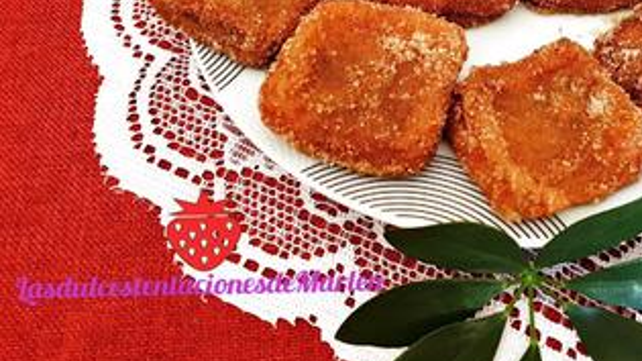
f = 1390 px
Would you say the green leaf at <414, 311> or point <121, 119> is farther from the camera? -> point <121, 119>
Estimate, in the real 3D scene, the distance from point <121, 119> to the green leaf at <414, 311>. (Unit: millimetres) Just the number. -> 174
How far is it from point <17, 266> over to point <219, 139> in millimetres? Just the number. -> 97
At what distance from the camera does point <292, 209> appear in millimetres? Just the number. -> 580
